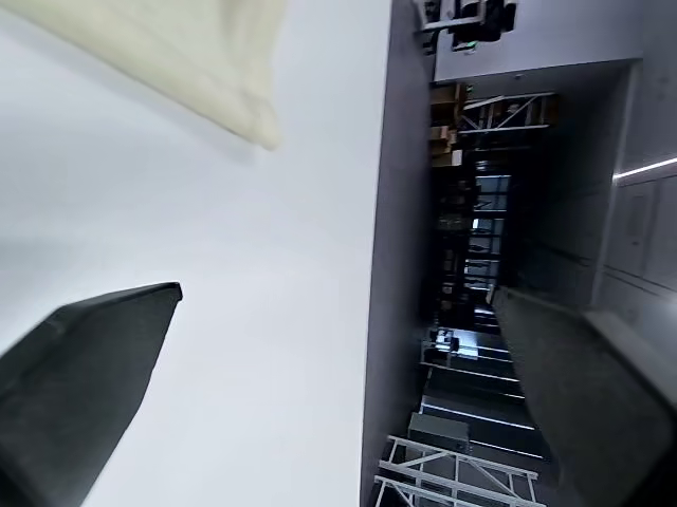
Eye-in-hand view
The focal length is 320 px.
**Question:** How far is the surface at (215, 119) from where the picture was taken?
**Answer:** 0.188 metres

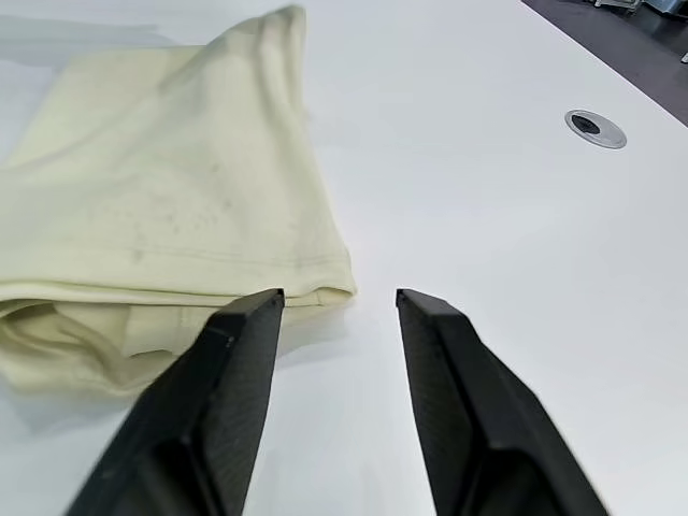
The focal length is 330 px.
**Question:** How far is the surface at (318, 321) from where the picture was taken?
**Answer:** 0.171 metres

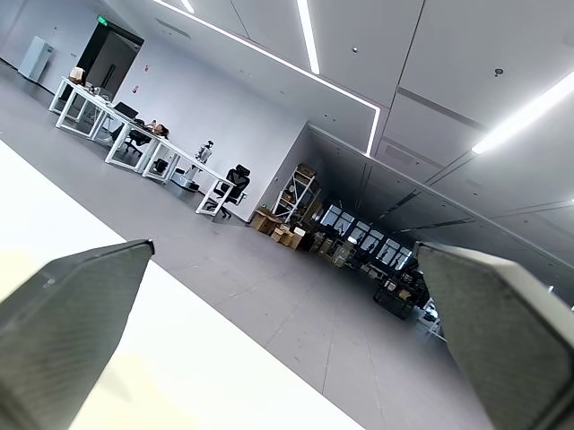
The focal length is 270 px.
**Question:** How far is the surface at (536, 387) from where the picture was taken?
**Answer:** 0.057 metres

